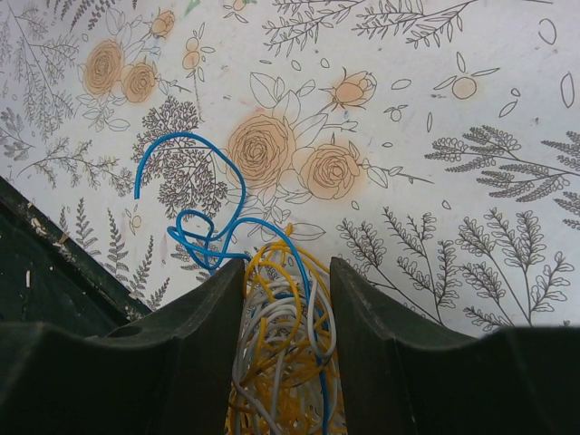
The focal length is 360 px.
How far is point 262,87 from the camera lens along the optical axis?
0.186m

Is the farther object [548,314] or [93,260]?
[93,260]

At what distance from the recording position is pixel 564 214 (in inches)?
4.96

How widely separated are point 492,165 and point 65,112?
27.7cm

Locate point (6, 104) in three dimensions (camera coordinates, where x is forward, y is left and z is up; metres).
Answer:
(0.294, 0.237, 0.098)

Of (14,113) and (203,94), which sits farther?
(14,113)

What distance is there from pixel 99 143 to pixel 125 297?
105 millimetres

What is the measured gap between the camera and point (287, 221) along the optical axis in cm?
17.2

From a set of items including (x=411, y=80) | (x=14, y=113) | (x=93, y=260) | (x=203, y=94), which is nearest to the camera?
(x=411, y=80)

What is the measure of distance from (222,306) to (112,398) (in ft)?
0.175

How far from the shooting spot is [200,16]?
0.690 feet

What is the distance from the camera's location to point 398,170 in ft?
0.500

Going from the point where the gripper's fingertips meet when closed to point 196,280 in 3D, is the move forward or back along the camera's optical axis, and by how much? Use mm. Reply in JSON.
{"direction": "forward", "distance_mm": 43}

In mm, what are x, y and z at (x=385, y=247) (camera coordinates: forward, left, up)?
(152, -41, -11)

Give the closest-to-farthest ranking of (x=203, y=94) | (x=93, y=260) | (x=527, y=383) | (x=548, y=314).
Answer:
(x=527, y=383)
(x=548, y=314)
(x=203, y=94)
(x=93, y=260)

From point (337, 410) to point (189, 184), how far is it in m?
0.136

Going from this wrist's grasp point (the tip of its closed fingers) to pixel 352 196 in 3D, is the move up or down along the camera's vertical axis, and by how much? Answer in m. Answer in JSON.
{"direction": "up", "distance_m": 0.030}

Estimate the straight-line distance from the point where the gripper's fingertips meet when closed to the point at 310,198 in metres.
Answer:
0.037

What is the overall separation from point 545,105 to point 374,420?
0.129 metres

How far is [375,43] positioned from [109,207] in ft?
0.602

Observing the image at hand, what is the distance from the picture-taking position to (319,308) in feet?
0.490

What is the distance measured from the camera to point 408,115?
15.3 centimetres

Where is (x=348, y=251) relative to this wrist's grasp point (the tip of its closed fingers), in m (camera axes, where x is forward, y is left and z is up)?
(0.009, -0.027, 0.006)

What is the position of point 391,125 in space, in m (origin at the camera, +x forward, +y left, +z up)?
(0.155, -0.044, 0.042)

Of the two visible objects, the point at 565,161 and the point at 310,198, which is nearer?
the point at 565,161

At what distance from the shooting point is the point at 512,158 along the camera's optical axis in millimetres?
134

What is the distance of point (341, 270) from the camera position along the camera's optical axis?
127 mm
